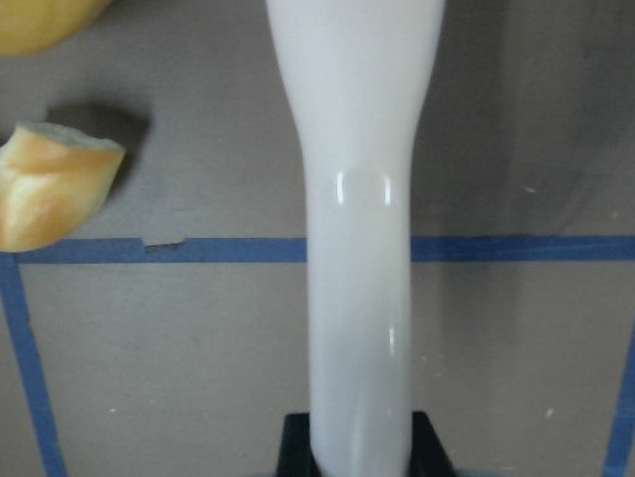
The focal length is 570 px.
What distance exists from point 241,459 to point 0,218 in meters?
0.14

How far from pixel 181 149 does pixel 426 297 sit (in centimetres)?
10.4

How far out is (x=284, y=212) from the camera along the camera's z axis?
0.20 m

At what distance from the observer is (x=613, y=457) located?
0.789 ft

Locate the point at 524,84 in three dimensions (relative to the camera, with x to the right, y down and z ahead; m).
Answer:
(0.067, -0.050, 0.186)

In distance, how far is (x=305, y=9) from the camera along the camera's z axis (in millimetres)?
109

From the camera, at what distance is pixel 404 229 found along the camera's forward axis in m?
0.12

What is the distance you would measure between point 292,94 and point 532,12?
101 millimetres

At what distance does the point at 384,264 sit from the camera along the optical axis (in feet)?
0.39

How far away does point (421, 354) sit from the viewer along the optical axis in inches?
8.85

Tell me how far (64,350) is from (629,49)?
0.762 feet

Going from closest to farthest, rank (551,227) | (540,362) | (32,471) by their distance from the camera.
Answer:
(551,227) < (540,362) < (32,471)

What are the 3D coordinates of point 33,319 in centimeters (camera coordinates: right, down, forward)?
(-11.3, 3.2, 22.6)

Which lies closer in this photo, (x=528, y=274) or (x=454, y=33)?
(x=454, y=33)

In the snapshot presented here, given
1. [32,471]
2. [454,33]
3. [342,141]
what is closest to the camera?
[342,141]

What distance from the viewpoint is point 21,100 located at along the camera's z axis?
0.20 m

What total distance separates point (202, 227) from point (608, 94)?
0.14 m

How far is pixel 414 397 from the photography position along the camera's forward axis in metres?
0.23

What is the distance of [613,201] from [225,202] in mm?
136

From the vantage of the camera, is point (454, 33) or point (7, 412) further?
point (7, 412)

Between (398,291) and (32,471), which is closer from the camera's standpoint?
(398,291)

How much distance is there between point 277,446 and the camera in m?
0.24

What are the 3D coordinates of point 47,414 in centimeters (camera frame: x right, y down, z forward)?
(-11.6, 7.5, 24.2)
